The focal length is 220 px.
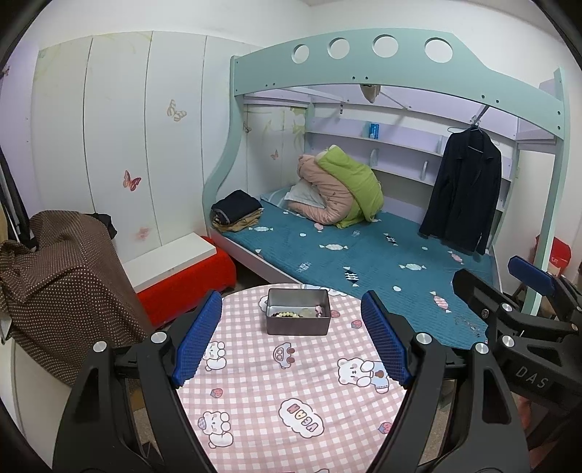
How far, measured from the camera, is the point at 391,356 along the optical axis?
0.075 m

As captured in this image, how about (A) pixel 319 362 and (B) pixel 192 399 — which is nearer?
(B) pixel 192 399

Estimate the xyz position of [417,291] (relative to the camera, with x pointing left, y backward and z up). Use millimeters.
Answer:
(-641, -978, -290)

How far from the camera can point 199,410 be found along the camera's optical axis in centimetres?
29.6

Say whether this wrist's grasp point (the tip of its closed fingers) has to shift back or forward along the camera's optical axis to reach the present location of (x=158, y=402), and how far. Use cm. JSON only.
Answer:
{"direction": "back", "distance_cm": 8.6}

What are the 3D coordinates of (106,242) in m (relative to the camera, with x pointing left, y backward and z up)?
(0.771, -0.694, -0.035)

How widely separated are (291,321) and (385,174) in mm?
1674

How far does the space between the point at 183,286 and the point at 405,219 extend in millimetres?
1762

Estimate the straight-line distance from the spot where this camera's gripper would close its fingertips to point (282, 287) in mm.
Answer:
512

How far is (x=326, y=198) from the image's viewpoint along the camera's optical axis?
5.061 ft

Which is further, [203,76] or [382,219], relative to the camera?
[382,219]

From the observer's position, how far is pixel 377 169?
1.689 m

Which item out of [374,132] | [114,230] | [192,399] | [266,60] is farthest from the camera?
[374,132]

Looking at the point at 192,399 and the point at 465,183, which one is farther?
the point at 465,183

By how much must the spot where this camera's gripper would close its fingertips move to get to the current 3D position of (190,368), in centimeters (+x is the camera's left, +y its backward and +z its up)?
(4.1, 5.8, -2.0)

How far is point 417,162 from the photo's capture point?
1.491 meters

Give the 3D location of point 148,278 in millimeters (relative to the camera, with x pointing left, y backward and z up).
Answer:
(800, -1049, -251)

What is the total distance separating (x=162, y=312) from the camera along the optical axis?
1097 millimetres

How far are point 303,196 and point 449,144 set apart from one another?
1144 mm

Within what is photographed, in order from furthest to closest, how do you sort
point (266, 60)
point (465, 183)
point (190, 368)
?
point (465, 183), point (266, 60), point (190, 368)

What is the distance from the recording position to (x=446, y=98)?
1.137 meters

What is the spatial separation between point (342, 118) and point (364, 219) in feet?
3.141

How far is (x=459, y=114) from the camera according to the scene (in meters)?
1.117

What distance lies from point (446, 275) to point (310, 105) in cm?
187.4

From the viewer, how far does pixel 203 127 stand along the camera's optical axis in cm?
129.2

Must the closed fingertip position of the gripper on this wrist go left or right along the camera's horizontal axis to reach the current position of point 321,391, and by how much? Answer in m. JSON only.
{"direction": "right", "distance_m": 0.060}

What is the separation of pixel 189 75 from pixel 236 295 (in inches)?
53.57
